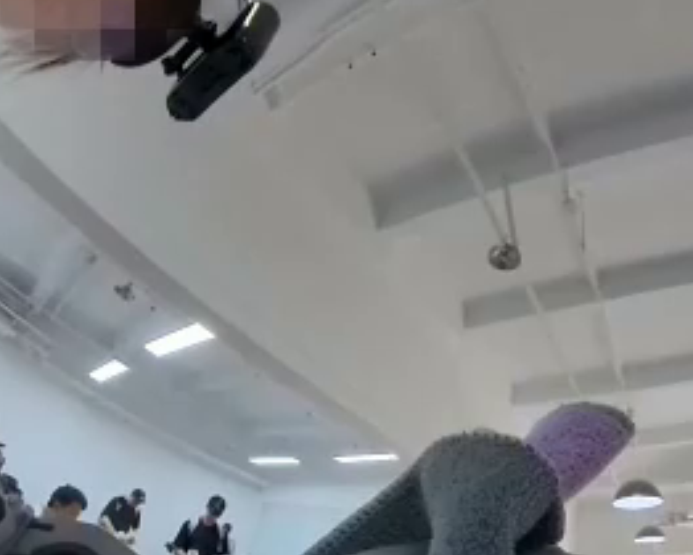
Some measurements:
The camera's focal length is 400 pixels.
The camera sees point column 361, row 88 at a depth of eight feet.
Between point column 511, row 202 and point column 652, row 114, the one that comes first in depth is point column 652, row 114.
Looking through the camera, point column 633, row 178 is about eight feet away.
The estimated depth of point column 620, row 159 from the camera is seven feet.
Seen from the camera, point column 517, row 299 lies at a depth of twelve feet.
